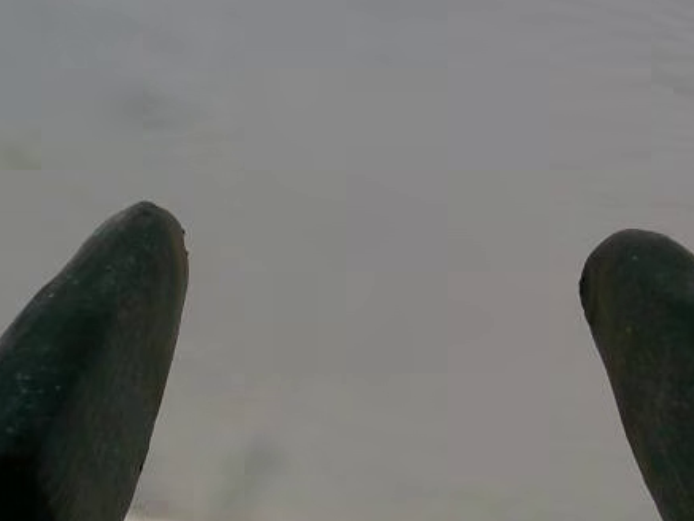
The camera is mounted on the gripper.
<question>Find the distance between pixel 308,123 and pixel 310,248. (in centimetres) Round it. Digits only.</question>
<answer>7</answer>
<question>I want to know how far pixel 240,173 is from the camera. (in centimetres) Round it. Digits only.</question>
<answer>25</answer>
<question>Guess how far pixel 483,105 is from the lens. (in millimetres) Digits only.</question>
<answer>201</answer>
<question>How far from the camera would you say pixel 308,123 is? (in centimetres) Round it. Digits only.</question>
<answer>22</answer>
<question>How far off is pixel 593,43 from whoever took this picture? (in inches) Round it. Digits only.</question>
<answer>7</answer>
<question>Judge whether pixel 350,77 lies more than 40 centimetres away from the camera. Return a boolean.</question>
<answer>false</answer>
